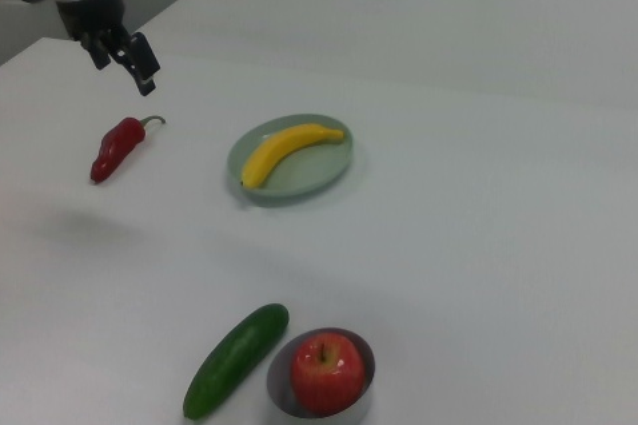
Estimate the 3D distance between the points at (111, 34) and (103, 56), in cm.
12.0
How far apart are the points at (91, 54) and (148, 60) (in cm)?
11.5
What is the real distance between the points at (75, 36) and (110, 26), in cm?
11.5
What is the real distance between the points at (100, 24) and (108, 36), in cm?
2.7
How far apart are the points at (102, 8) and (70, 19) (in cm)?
4.4
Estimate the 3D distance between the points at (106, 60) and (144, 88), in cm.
9.8
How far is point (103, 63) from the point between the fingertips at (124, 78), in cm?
4.3
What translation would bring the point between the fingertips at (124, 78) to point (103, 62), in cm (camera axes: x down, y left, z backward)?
-2.3, 3.4, -1.5
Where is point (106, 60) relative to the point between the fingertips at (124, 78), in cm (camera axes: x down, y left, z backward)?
-2.5, 3.1, -1.8
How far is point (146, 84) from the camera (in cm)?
106.2
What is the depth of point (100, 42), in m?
1.021
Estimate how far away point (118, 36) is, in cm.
101.3
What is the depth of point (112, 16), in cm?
99.5
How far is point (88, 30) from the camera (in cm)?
99.1
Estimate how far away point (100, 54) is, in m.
1.111
